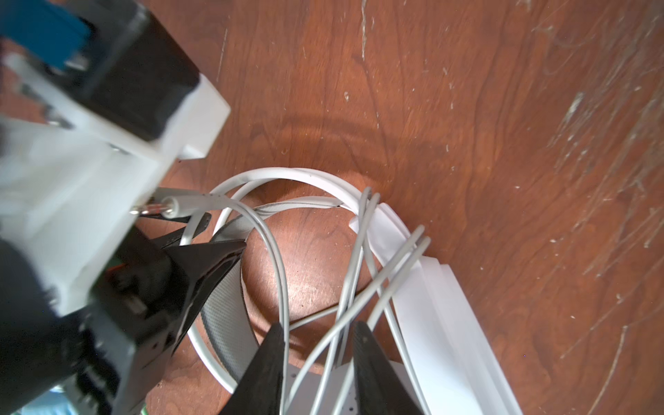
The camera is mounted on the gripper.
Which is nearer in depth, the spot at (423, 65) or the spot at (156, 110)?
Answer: The spot at (156, 110)
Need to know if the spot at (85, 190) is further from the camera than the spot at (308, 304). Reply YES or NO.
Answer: NO
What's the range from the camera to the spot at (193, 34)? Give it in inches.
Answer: Approximately 7.3 inches
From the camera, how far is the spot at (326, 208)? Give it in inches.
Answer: Approximately 7.4 inches
